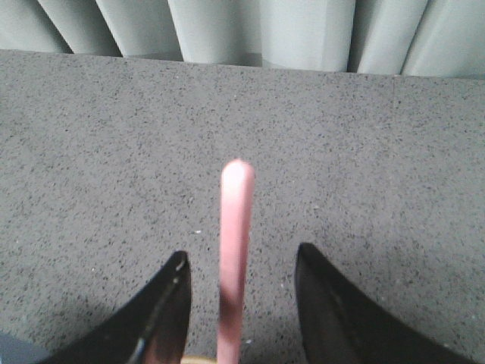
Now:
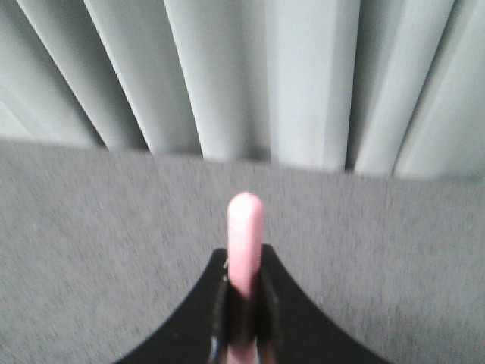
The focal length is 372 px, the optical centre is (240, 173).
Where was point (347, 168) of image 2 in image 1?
[349, 69]
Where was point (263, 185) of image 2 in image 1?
[252, 88]
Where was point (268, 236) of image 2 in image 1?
[258, 144]
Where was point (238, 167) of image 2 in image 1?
[224, 73]
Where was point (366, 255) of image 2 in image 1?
[368, 160]
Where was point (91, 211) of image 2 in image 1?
[56, 121]
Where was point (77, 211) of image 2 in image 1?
[40, 120]
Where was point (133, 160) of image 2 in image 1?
[103, 64]
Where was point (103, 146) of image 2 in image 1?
[68, 51]
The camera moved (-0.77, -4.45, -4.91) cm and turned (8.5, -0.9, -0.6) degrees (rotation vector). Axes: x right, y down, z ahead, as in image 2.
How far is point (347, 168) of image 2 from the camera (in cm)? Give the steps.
Same point in image 1: (349, 69)
Lens distortion: small
Without the rotation = (349, 69) rotated by (-8.5, 0.9, 0.6) degrees = (353, 127)
Disparity in y = 127 - 168 = -41 px
Pixels from centre = 127 - 173 = -46 px
Depth = (focal length × move down - pixels from centre × move ahead) / disparity = (372 × (-4.45) - (-46) × (-4.91)) / (-41) = (-1655.4 - 225.86) / (-41) = -1881.26 / (-41) = 45.9 cm
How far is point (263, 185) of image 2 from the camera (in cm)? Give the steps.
Same point in image 1: (252, 88)
Lens distortion: small
Without the rotation = (252, 88) rotated by (-8.5, 0.9, 0.6) degrees = (258, 145)
Disparity in y = 145 - 185 = -40 px
Pixels from centre = 145 - 173 = -28 px
Depth = (focal length × move down - pixels from centre × move ahead) / disparity = (372 × (-4.45) - (-28) × (-4.91)) / (-40) = (-1655.4 - 137.48) / (-40) = -1792.88 / (-40) = 44.8 cm
